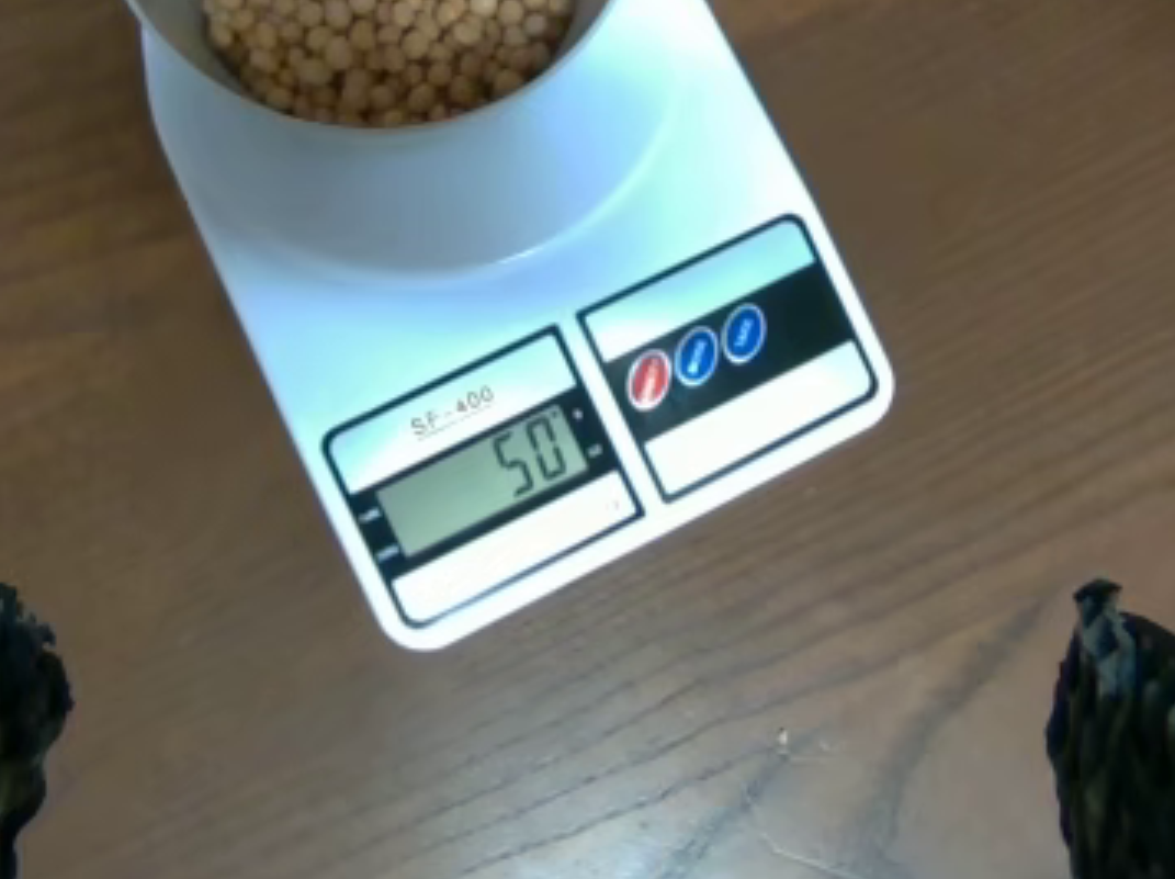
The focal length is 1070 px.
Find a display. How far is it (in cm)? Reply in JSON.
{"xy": [515, 462], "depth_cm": 27.9}
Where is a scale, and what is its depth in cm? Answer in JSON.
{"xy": [567, 347], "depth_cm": 28.3}
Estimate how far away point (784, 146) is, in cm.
32.1
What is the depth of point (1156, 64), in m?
0.337
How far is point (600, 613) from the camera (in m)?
0.291
